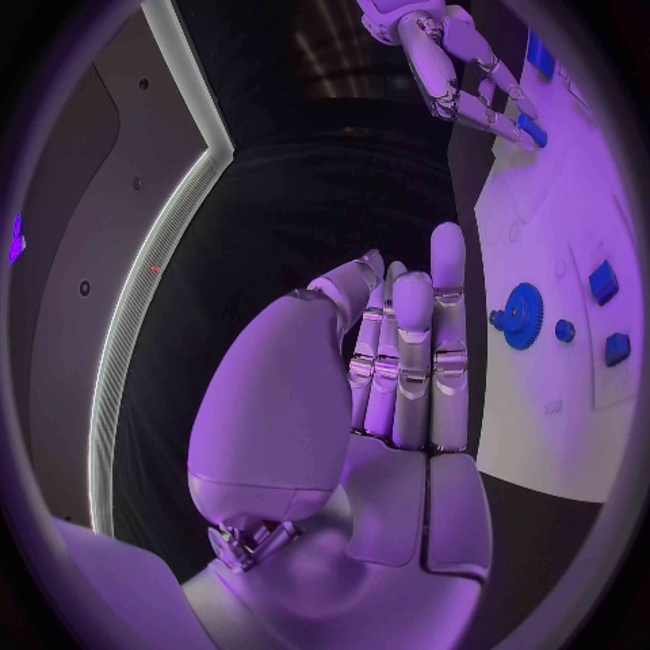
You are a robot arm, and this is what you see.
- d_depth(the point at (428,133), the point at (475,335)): 50.3 centimetres
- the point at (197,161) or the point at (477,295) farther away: the point at (197,161)
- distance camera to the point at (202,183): 110.7 centimetres
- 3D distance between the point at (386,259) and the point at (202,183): 147.1 centimetres
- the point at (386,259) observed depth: 69.1 centimetres
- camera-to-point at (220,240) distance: 93.5 centimetres
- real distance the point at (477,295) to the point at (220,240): 117.5 centimetres
